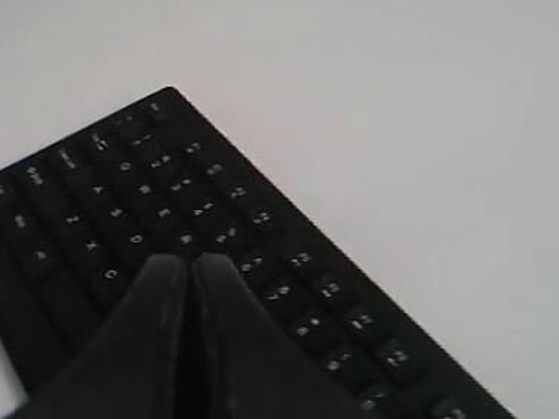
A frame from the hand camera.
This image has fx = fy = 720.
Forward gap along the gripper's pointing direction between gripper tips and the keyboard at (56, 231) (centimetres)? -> 20.7 cm
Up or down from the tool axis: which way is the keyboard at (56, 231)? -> down
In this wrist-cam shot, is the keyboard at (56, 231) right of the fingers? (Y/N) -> N
